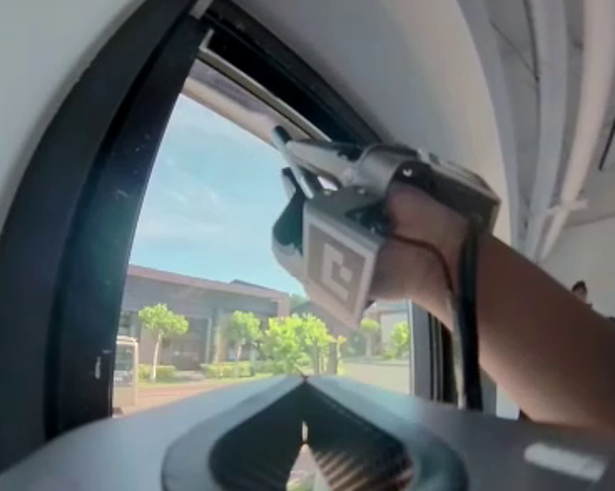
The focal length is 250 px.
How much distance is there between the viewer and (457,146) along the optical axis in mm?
630

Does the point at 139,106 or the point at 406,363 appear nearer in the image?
the point at 139,106

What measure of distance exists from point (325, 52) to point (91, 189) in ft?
1.547

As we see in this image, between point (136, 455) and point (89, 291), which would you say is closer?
point (136, 455)

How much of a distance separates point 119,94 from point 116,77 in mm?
16

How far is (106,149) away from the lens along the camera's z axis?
5.86 inches

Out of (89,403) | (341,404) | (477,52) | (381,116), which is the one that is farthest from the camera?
(381,116)

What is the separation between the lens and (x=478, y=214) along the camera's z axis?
0.162 metres

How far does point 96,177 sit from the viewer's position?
0.142 meters

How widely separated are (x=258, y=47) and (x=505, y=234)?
4.500ft

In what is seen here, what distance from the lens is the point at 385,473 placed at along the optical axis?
0.060 metres

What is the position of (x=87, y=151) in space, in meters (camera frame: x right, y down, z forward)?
(-0.147, -0.066, 0.134)

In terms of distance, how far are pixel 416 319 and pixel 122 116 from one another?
763 millimetres

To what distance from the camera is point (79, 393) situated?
0.112 metres

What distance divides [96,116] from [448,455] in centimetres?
25.4

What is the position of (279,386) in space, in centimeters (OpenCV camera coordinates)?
(-1.1, 5.6, 9.1)

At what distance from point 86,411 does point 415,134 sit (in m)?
0.761

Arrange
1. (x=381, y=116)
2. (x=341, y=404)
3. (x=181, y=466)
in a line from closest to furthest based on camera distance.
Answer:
(x=181, y=466)
(x=341, y=404)
(x=381, y=116)

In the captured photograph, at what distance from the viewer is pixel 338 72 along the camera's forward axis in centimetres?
46.5

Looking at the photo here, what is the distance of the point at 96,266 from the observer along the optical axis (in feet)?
0.454

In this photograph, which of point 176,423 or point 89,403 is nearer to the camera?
point 176,423

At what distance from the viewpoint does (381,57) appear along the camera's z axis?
42.7 centimetres

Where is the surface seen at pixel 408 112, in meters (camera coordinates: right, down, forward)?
(0.238, -0.315, 0.545)
